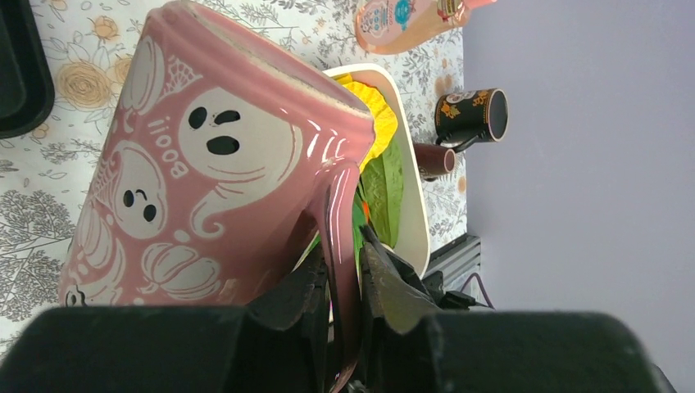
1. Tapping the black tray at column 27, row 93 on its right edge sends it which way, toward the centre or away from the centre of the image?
Away from the centre.
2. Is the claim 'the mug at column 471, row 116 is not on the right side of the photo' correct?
No.
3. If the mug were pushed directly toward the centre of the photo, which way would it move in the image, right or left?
Left.
